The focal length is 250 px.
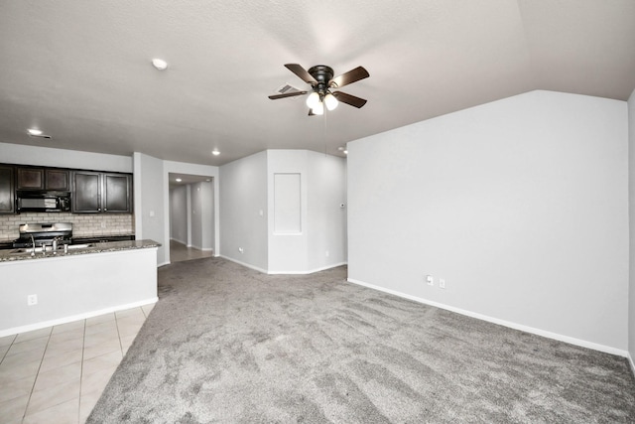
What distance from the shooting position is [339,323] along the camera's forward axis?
10.2 feet

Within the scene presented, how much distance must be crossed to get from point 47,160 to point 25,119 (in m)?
2.05

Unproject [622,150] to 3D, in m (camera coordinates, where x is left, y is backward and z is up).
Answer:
(-2.83, -2.36, 0.57)

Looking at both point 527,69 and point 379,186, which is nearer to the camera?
point 527,69

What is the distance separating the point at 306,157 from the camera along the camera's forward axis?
5.36m

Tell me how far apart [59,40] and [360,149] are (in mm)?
3866

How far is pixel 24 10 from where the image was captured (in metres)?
1.57

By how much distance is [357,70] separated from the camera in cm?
184

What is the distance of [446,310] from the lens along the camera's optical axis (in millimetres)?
3463

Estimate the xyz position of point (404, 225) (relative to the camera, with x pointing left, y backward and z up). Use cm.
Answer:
(-136, -399, -22)

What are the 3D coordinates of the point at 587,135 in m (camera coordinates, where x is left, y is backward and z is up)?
(-2.67, -2.51, 0.75)

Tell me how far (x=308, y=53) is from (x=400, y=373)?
276 cm

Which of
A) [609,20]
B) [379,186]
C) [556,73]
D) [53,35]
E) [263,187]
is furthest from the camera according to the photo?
[263,187]

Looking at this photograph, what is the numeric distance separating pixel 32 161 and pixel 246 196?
4008 mm

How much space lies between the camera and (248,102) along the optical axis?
300 centimetres

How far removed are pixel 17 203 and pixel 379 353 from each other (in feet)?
21.5

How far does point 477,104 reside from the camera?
313cm

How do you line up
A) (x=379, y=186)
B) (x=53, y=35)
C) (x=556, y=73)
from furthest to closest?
(x=379, y=186) > (x=556, y=73) > (x=53, y=35)

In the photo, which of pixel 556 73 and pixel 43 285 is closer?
pixel 556 73

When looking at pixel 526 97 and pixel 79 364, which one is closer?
pixel 79 364

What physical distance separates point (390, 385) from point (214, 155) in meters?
5.50

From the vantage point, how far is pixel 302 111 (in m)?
3.29

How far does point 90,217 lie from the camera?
5.44 m
